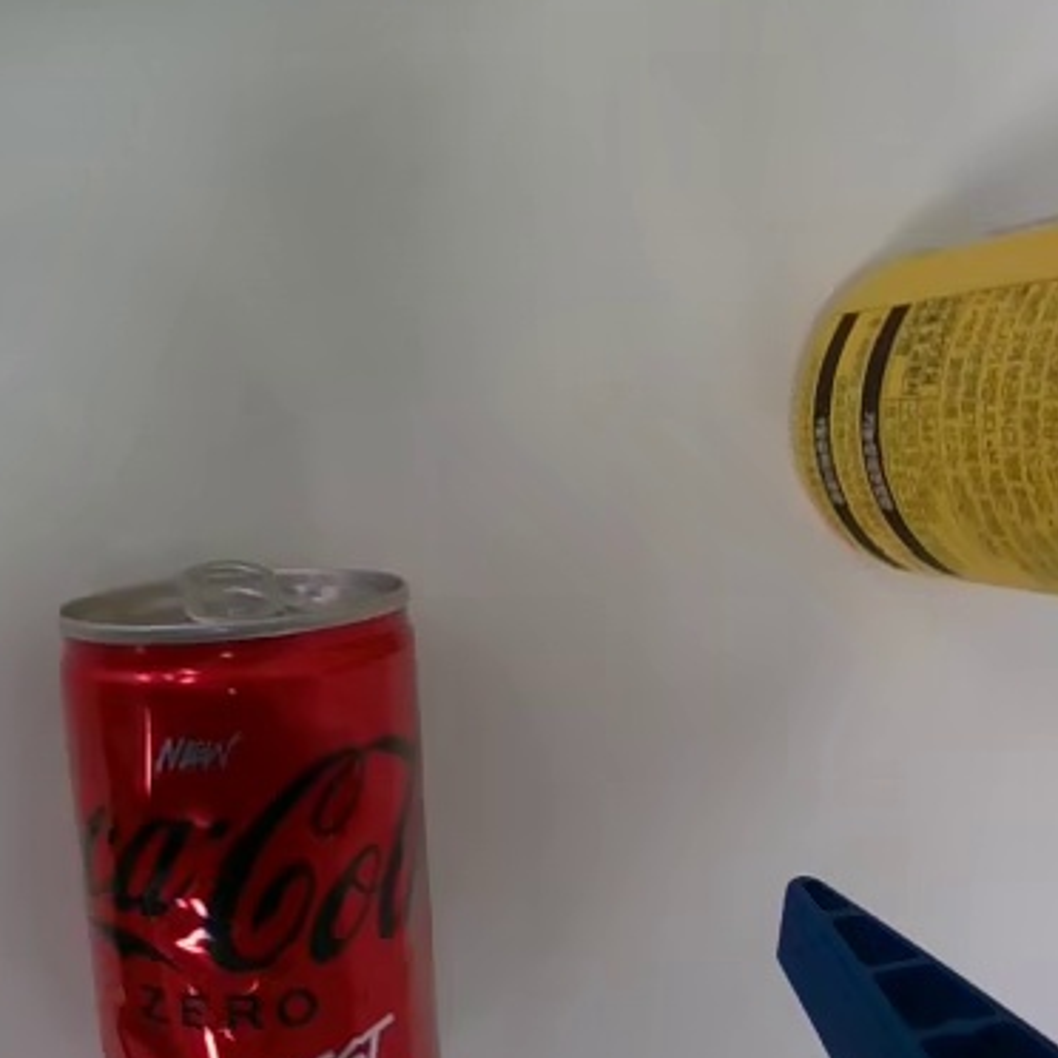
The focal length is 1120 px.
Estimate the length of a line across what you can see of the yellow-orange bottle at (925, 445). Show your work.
True size ≈ 5.9 cm
Opposite edges: (925, 251), (925, 575)
Size in the image = 575 - 251 = 324 px
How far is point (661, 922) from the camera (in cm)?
22.3
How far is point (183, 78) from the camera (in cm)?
18.0
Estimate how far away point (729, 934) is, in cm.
22.8
